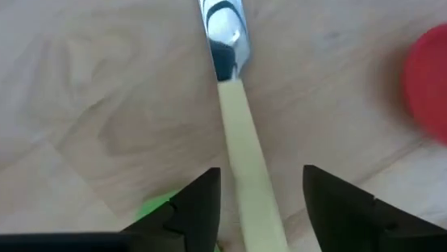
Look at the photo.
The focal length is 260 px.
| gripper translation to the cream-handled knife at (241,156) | 0.3 inches left, 0.3 inches up and 0.0 inches forward |
